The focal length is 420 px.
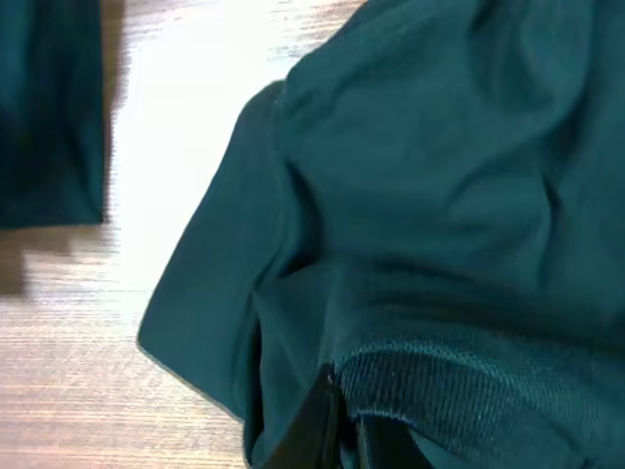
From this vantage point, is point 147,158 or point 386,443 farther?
point 147,158

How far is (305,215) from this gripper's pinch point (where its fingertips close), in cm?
9.2

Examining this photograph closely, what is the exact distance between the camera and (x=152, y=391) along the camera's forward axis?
21.9 centimetres

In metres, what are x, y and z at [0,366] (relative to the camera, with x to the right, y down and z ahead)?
(-0.164, 0.070, 0.237)

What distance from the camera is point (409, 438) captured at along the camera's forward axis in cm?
6.2

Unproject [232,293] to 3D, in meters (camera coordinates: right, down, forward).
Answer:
(-0.033, 0.025, 0.182)

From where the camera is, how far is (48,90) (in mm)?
186

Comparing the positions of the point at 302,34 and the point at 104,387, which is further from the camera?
the point at 104,387

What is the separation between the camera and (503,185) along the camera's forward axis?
0.522ft

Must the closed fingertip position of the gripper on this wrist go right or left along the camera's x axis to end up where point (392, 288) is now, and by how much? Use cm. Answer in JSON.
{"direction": "right", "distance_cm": 2.5}

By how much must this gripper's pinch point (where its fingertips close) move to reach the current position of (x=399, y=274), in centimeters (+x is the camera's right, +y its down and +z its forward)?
(2.8, -1.8, 7.8)

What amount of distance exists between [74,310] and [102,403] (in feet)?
0.16

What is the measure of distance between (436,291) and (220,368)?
9.6cm

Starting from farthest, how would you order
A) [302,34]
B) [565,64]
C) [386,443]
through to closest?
[302,34], [565,64], [386,443]

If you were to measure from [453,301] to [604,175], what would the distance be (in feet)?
0.25

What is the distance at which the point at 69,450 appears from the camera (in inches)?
9.18

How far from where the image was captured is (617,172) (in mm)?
153

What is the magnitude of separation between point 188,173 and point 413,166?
105 mm

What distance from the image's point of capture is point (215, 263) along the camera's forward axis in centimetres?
18.6

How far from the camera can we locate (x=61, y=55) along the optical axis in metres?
0.19

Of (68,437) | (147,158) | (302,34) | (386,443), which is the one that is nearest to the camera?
(386,443)

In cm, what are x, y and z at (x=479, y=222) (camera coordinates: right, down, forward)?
(6.7, -0.5, 16.3)

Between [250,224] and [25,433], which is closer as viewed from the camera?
[250,224]

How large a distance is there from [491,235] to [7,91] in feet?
0.66

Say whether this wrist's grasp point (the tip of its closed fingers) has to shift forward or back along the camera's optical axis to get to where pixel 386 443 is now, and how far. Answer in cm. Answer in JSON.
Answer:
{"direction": "back", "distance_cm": 3.5}

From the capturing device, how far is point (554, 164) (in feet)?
0.52

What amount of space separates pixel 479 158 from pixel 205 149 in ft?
0.40
